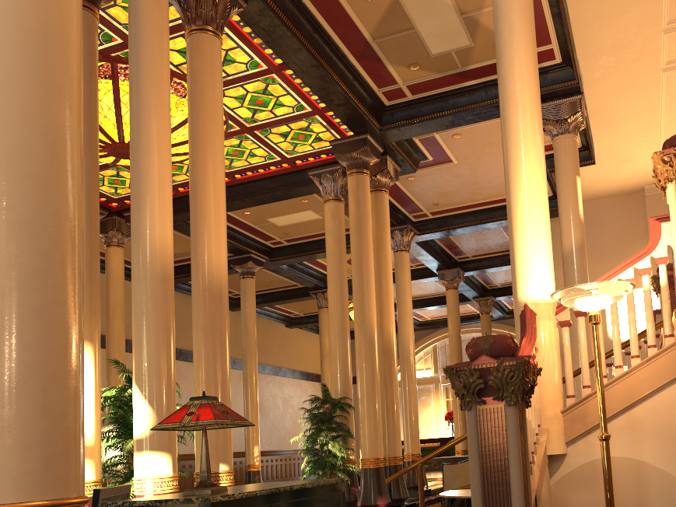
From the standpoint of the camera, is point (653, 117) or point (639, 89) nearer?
point (639, 89)

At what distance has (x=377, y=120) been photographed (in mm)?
10799

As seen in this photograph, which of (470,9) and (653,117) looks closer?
(470,9)

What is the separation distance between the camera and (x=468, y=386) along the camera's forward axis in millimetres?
3576

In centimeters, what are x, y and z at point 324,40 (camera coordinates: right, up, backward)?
(-17, 260, -914)

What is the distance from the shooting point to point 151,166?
6.34m

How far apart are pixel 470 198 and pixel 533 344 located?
981cm

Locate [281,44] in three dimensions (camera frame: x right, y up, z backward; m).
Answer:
(-0.68, 2.42, -8.78)

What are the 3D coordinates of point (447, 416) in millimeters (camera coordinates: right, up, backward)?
(3984, -5788, -23552)

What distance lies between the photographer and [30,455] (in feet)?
5.54

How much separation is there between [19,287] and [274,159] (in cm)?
1078

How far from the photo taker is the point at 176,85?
32.3ft

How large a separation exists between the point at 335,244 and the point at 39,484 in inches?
401

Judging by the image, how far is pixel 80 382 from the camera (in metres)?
1.88

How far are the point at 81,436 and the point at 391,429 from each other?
915cm

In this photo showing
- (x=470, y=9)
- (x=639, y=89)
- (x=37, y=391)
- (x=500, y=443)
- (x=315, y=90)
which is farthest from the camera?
(x=639, y=89)

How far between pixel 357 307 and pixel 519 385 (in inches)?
275

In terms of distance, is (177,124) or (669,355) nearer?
(669,355)

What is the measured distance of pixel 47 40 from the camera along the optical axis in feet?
6.67

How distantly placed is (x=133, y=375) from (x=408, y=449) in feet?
29.8

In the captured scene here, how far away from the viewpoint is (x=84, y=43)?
7107 millimetres

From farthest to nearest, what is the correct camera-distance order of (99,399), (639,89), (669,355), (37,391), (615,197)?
(615,197)
(639,89)
(99,399)
(669,355)
(37,391)

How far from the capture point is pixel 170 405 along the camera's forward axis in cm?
581
